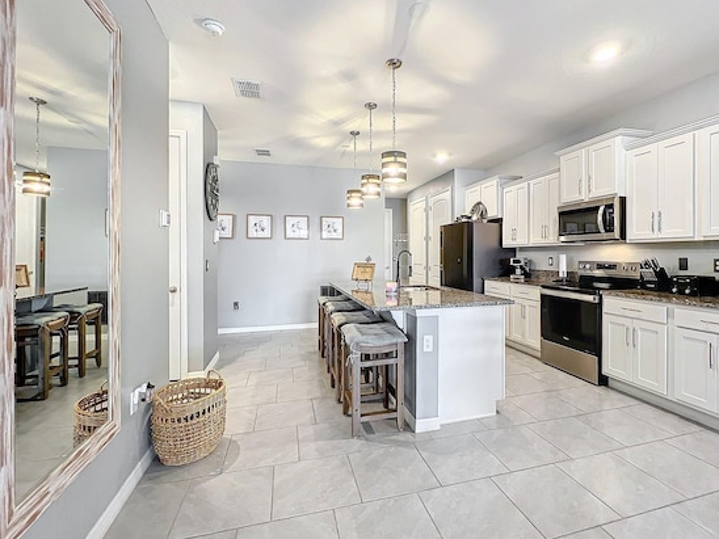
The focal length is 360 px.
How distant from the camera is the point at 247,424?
9.04 ft

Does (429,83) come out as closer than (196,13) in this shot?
No

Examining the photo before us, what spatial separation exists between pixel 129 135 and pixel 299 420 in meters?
2.16

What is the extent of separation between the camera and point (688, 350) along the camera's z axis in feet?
8.35

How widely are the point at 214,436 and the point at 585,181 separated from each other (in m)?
4.04

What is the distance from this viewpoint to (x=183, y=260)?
3682mm

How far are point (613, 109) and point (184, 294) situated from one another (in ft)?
15.6

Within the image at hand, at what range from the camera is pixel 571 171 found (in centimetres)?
385

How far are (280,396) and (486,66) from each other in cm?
323

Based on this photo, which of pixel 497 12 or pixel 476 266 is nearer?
pixel 497 12

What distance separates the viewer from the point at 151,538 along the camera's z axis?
5.57 ft

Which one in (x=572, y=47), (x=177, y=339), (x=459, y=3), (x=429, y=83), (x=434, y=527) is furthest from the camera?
(x=177, y=339)

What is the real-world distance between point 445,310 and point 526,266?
311 centimetres

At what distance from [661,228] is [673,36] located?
1.51 m

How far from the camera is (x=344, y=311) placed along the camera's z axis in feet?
11.6

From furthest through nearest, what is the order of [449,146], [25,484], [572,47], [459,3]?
[449,146] → [572,47] → [459,3] → [25,484]

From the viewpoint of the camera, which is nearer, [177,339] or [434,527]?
[434,527]

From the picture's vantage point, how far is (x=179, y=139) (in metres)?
3.65

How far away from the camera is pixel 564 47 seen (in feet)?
8.11

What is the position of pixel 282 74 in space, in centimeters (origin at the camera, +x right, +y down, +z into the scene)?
(-62, -162, 298)

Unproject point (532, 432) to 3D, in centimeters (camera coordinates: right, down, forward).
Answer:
(122, 114, 252)

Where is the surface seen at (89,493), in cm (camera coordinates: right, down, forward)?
(-113, 94, 164)

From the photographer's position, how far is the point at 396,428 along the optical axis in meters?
2.64
